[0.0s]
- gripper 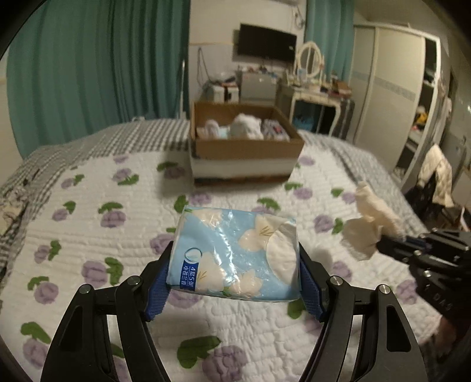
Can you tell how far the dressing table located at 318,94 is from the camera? 66.6 inches.
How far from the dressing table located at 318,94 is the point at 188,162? 79.5 inches.
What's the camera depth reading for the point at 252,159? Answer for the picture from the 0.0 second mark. 12.9 inches.
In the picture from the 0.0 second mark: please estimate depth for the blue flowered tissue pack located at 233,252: 3.8 inches.
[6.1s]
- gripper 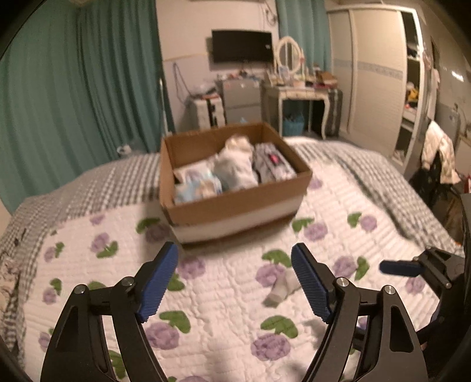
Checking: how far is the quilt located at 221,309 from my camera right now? 8.0 inches.
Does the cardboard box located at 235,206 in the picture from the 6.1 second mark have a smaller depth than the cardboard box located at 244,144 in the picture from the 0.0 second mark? Yes.
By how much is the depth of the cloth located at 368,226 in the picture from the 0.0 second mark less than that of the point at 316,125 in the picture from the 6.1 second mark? 80.7 inches.
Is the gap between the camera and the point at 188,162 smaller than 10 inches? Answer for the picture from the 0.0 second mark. No.
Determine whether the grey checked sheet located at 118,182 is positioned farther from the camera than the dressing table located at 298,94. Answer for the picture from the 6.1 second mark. No.
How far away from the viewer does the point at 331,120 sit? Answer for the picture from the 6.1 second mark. 78.7 inches.
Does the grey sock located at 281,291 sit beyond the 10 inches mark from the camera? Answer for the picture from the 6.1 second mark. No.
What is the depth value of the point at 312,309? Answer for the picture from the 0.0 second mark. 2.7 inches.
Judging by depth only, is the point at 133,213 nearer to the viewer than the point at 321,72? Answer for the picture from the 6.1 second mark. Yes.
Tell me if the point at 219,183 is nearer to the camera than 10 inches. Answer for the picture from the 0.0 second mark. No.
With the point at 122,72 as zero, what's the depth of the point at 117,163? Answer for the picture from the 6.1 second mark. -34.7 inches.
